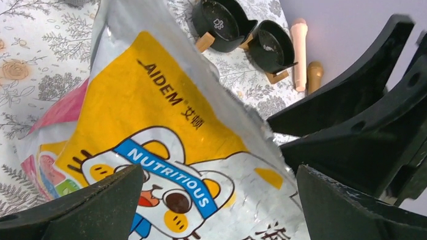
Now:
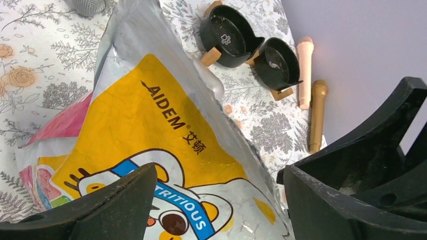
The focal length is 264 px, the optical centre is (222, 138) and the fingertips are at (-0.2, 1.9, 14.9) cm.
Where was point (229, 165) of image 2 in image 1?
[227, 139]
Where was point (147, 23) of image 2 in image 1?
out of view
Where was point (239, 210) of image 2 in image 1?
[240, 186]
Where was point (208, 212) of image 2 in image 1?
[210, 189]
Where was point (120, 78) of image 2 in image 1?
[116, 57]
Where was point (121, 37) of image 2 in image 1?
[114, 16]
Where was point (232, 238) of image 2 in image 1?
[235, 213]
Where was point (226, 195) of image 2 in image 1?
[227, 170]
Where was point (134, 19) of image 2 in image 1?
out of view
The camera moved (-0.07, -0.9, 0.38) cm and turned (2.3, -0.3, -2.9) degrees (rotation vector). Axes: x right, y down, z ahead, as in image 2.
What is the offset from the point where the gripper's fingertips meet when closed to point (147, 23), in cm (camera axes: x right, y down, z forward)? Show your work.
In image 1: out of view, so can't triangulate
Depth ≈ 14.5 cm
Right of the camera = (x − centre x) × depth ÷ focal length = (147 − 222) × 14.5 ÷ 264 = -4.1 cm
Down from the camera = (y − centre y) × depth ÷ focal length = (23 − 138) × 14.5 ÷ 264 = -6.3 cm
From the fingertips = (right, down, depth) − fingertips = (-4.1, -6.3, 14.5) − (-0.2, 1.9, 14.9) = (-3.9, -8.2, -0.4) cm
Would closing now pinch that exact spot? no
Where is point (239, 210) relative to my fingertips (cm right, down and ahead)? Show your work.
In image 1: (240, 186)
Lens distortion: small, but there's too little parallax to triangulate reliably
Depth ≈ 20.0 cm
Right of the camera = (x − centre x) × depth ÷ focal length = (239 − 222) × 20.0 ÷ 264 = 1.3 cm
Down from the camera = (y − centre y) × depth ÷ focal length = (210 − 138) × 20.0 ÷ 264 = 5.5 cm
From the fingertips = (right, down, depth) − fingertips = (1.3, 5.5, 20.0) − (-0.2, 1.9, 14.9) = (1.5, 3.6, 5.1) cm
Would closing now pinch that exact spot? no
